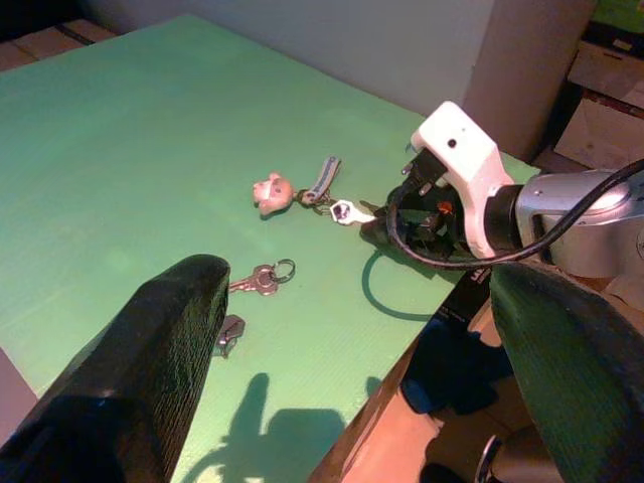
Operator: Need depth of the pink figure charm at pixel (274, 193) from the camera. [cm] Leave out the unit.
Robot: 36.9
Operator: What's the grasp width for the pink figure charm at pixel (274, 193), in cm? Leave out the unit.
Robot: 3.7
